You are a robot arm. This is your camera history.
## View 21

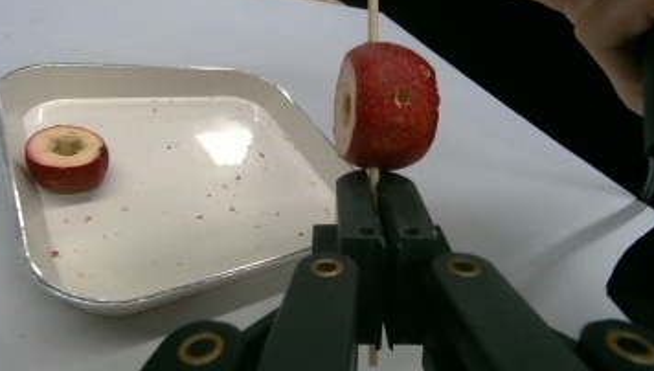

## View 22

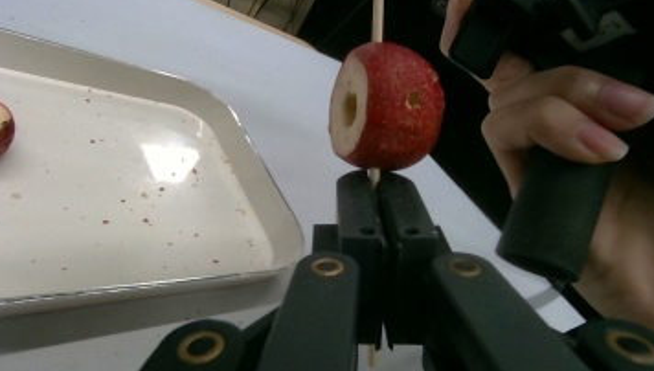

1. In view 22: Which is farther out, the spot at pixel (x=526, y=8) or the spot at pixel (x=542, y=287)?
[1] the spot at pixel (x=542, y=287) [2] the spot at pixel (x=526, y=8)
[1] the spot at pixel (x=542, y=287)
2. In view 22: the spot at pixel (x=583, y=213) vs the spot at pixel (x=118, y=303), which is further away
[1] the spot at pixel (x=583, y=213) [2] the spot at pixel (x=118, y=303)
[2] the spot at pixel (x=118, y=303)
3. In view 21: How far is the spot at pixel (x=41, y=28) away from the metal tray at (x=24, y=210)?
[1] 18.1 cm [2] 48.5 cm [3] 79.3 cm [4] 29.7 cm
[1] 18.1 cm
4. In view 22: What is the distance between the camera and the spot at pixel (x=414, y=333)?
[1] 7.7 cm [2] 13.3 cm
[1] 7.7 cm
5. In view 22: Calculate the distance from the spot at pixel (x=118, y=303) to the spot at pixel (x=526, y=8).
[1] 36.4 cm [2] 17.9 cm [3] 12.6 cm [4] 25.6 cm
[2] 17.9 cm
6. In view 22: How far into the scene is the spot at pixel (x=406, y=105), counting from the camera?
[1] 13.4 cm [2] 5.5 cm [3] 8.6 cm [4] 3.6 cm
[3] 8.6 cm
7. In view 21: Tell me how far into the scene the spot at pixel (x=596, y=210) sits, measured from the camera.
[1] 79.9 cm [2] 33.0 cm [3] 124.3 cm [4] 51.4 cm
[2] 33.0 cm
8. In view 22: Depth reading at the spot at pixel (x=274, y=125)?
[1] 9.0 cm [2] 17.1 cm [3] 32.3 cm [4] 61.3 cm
[3] 32.3 cm
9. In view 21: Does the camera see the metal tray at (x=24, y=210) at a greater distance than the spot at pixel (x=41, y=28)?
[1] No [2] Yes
[1] No
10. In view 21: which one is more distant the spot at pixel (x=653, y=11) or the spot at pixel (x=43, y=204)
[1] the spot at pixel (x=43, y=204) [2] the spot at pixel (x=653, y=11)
[1] the spot at pixel (x=43, y=204)
